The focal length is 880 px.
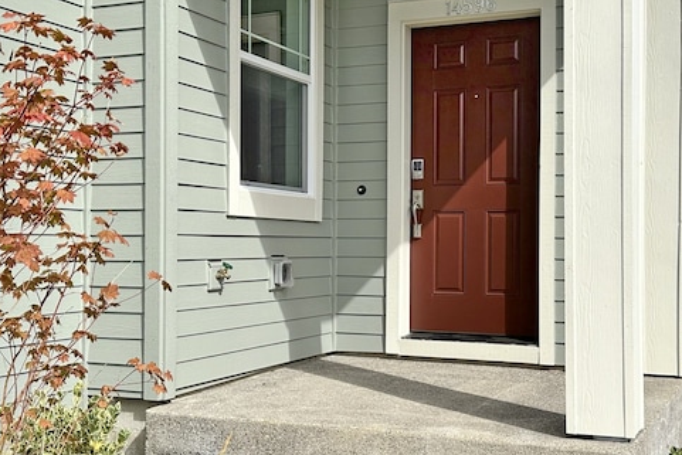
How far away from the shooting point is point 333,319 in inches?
216

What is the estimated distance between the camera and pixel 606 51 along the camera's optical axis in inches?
124

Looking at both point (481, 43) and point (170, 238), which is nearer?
point (170, 238)

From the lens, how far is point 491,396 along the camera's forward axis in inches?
162

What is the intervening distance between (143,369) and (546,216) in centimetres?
278

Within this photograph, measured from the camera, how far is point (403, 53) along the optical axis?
5.37 m

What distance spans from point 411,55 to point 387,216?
101 centimetres

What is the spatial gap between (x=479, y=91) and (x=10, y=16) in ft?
10.3

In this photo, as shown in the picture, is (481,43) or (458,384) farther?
(481,43)

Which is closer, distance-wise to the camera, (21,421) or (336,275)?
(21,421)

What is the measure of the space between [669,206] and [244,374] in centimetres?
249

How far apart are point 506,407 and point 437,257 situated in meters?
1.67

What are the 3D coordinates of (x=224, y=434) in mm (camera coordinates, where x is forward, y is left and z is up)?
(3674, 474, -846)

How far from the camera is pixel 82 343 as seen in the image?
405cm

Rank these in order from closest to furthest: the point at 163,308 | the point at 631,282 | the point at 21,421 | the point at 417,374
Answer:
the point at 21,421 < the point at 631,282 < the point at 163,308 < the point at 417,374

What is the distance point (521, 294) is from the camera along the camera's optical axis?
5188mm

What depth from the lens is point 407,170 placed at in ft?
17.8

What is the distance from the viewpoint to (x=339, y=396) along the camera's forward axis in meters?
4.13

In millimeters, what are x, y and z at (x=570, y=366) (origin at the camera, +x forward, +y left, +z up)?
(3231, -844, -511)

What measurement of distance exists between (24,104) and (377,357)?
3.27 m

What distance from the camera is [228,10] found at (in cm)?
439

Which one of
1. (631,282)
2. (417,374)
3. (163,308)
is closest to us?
(631,282)

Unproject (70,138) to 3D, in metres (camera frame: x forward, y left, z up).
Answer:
(2.69, 0.81, 0.27)
